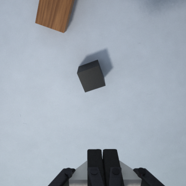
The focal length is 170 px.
**Question:** The block at 91,76 is how far from the camera?
**Answer:** 9.6 in

**Question:** Please tell me the depth of the spot at 126,70 as seen from the camera.
**Answer:** 10.8 in

**Question:** How much distance separates the camera from the spot at 150,34?
**Answer:** 9.8 in

**Question:** I want to know how far the spot at 36,38 is from the camera.
**Answer:** 9.9 in

**Question:** Of the spot at 51,92 and the spot at 150,15, which is a longer way from the camera?
**Answer:** The spot at 51,92

**Question:** distance the spot at 150,15 and the block at 91,76
**Answer:** 4.6 in

**Question:** what is distance of the spot at 165,7 to the camera
**Answer:** 9.2 in

